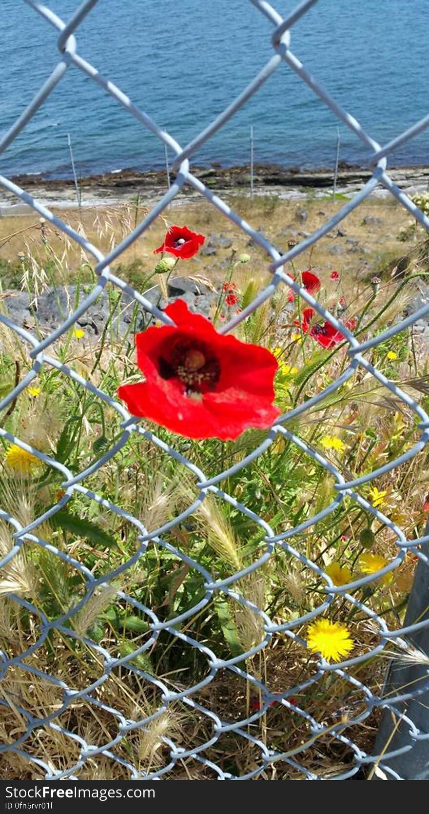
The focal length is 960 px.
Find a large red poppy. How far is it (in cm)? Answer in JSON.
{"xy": [201, 379], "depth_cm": 46.7}
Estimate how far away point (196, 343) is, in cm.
45.6
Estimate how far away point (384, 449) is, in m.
0.754
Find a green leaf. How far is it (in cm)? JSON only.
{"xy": [81, 528], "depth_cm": 56.7}
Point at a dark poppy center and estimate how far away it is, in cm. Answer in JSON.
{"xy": [191, 368], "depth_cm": 46.6}
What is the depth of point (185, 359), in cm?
46.5
